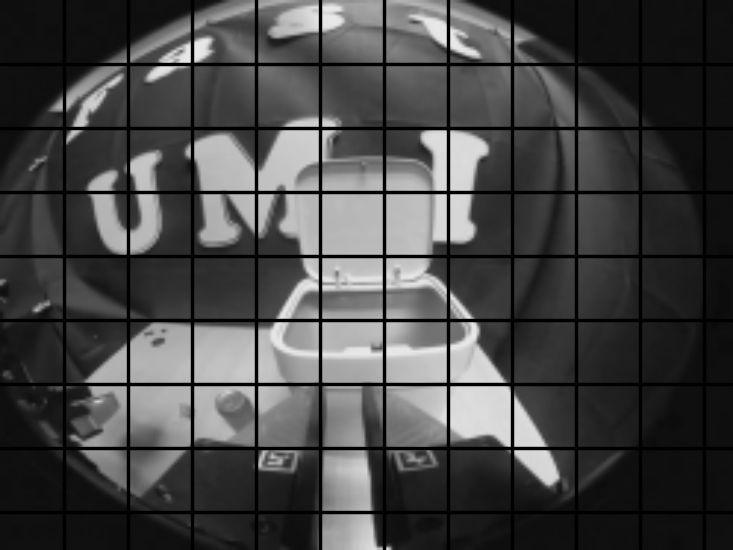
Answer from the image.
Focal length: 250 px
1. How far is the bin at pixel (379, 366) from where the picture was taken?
7.8 inches
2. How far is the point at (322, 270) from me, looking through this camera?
14.6 inches
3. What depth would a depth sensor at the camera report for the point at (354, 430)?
9.7 inches
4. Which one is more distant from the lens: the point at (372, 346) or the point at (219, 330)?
the point at (219, 330)
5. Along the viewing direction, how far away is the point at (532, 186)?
19.8 inches
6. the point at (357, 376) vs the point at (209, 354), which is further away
the point at (209, 354)
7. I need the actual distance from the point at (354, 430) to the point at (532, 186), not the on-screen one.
28.3 inches
